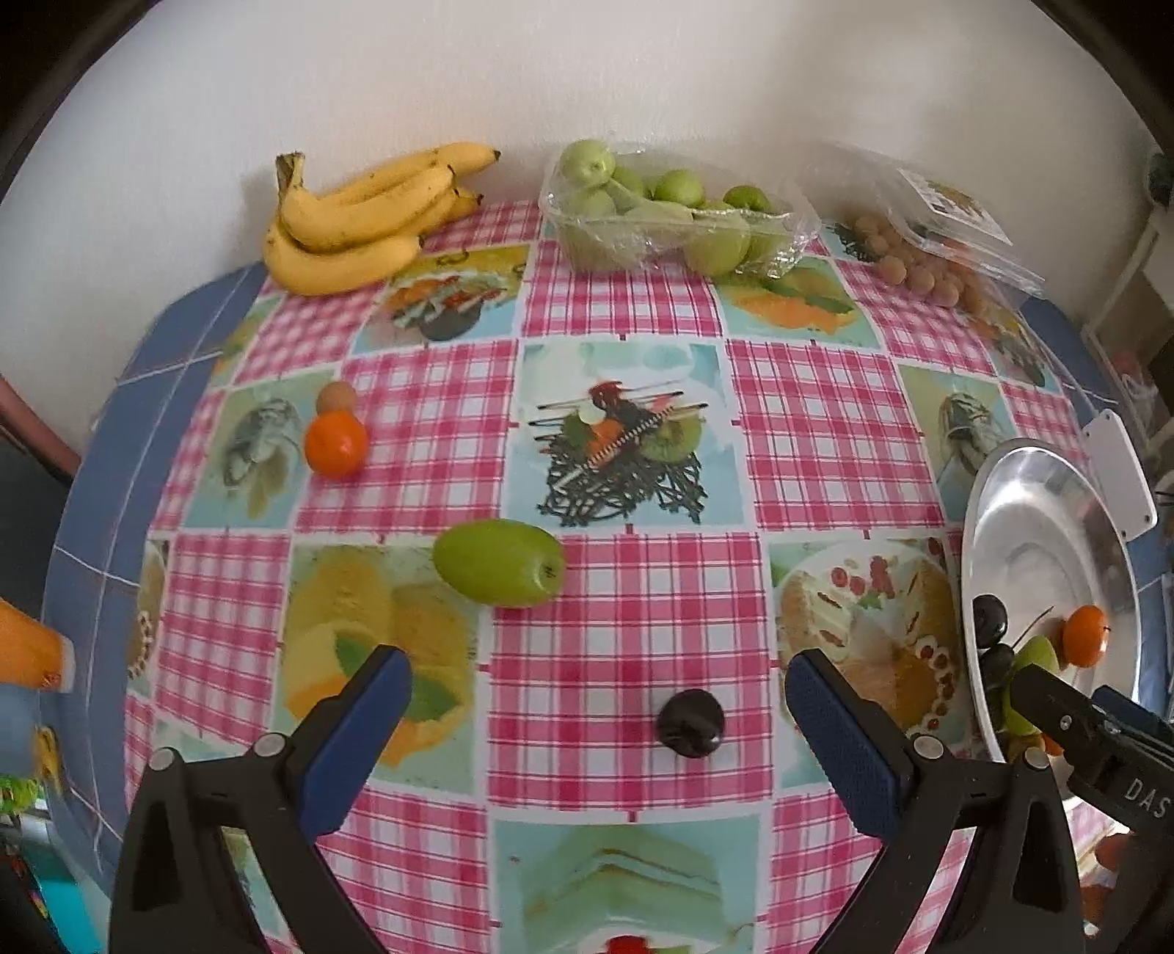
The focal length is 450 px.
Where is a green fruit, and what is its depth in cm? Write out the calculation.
Location: (495, 561)
Edge pixels: (492, 605), (504, 520)
Apparent span = sqrt((504 - 492)**2 + (605 - 520)**2) = 86 px
Real span ~ 3.5 cm
Depth = focal length * real span / apparent span = 450 * 3.5 / 86 = 18.3 cm
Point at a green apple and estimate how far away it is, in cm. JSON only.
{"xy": [585, 164], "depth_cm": 25.1}
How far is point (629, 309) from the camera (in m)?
0.259
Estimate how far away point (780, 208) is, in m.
0.260
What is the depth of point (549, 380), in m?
0.241
